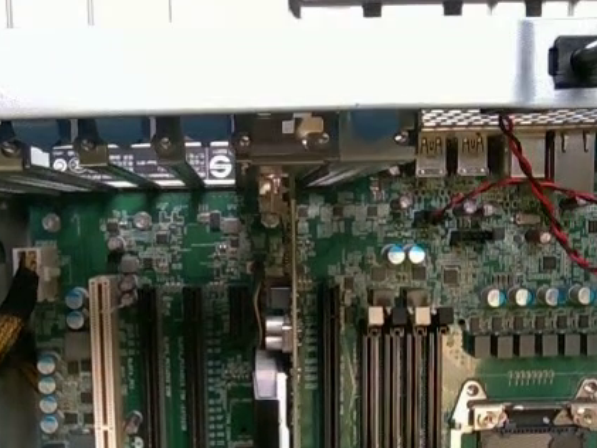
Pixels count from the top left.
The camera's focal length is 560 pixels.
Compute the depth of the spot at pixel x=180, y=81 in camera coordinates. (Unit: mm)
I'd estimate 103 mm.
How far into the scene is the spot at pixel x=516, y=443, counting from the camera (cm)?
It's roughly 26.7 cm from the lens.
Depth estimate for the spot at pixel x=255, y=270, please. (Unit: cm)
It's about 25.2 cm away.
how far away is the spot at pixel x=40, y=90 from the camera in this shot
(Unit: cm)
It's 10.0 cm away.
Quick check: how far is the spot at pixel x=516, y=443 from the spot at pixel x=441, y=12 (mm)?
Best guess: 210 mm.
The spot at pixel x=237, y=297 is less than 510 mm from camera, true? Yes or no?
Yes.
